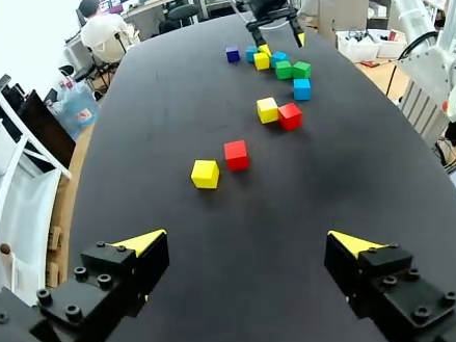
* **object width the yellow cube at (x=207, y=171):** 0.038 meters.
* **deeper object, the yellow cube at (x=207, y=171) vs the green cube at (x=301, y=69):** The green cube.
